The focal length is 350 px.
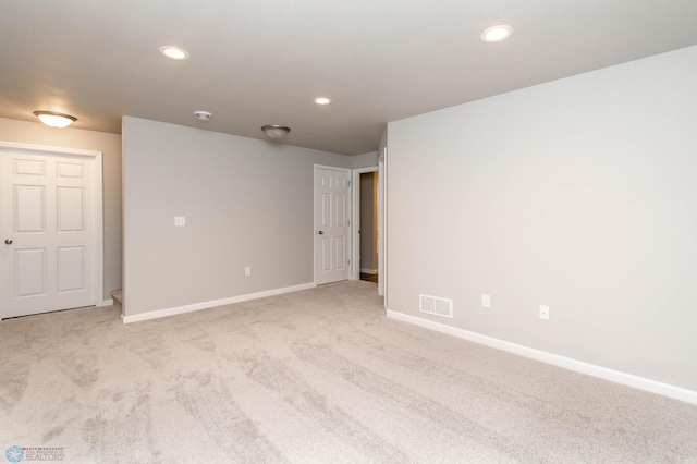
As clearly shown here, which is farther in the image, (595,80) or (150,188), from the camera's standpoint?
(150,188)

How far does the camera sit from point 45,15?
192 centimetres

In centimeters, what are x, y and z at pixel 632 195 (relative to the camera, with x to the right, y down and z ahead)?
(203, -26, 249)

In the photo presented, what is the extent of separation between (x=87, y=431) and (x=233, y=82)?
8.49 feet

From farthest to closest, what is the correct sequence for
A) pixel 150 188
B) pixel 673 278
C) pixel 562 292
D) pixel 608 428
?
pixel 150 188
pixel 562 292
pixel 673 278
pixel 608 428

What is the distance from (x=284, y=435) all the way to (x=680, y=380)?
2.61m

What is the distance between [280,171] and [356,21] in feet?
11.7

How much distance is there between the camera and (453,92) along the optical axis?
10.0 ft

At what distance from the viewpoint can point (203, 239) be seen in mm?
4555

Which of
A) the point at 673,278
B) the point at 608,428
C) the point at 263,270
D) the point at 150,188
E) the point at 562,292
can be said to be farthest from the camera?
the point at 263,270

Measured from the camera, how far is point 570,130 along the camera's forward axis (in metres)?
2.75

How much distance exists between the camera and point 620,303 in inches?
101

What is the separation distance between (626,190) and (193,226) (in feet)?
14.7

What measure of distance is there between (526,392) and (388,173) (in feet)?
8.57

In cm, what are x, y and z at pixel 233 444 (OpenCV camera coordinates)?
(-61, 114, 185)

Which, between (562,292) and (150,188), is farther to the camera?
(150,188)

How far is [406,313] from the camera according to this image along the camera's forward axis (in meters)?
3.97

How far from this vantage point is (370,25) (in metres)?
2.00

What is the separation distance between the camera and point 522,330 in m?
3.05

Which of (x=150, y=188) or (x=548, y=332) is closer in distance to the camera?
(x=548, y=332)

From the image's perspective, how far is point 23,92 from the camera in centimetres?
308

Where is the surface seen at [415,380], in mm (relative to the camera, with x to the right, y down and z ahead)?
(494, 1097, 2564)

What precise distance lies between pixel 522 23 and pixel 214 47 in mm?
1893
